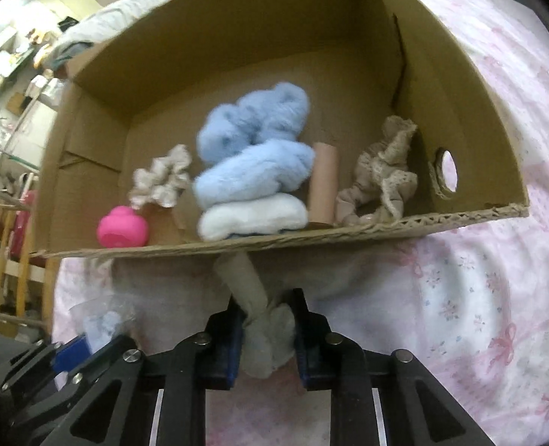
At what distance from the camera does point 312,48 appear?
It's roughly 0.165 m from the lens.
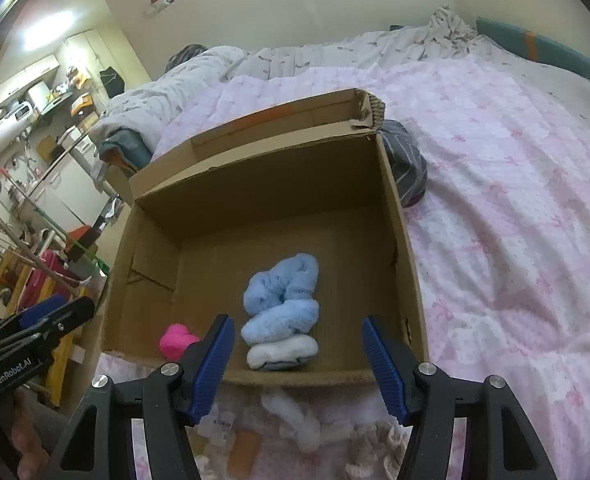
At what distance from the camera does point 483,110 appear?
It's roughly 0.349 m from the lens.
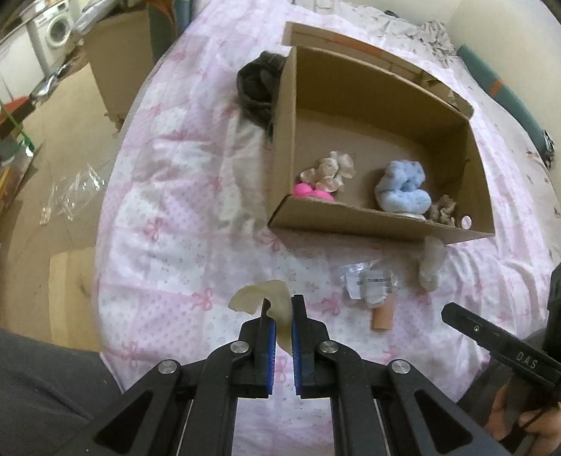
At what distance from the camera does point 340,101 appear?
It's roughly 0.275 m from the lens.
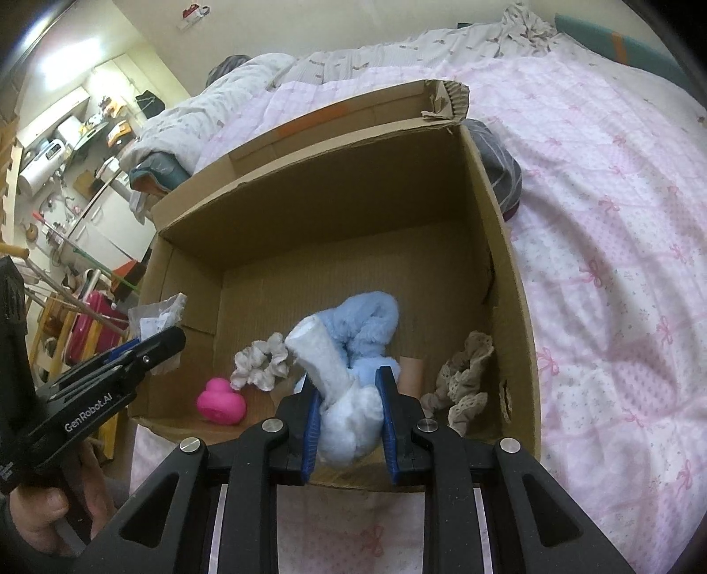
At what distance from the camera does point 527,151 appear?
It's roughly 0.232 m from the lens.
